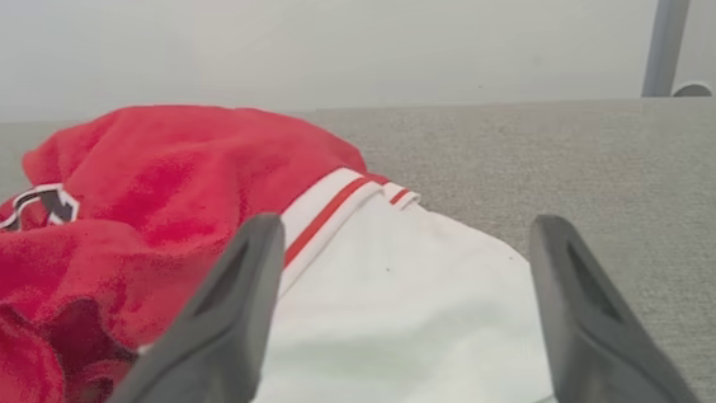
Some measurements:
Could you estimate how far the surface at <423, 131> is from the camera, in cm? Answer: 35.0 cm
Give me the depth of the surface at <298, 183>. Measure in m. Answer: 0.214 m
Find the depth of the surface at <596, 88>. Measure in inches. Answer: 21.4 in
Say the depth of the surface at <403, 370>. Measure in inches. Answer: 7.7 in
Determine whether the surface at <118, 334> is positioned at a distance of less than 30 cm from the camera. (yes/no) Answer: Yes
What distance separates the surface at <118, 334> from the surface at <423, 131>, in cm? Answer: 22.4 cm
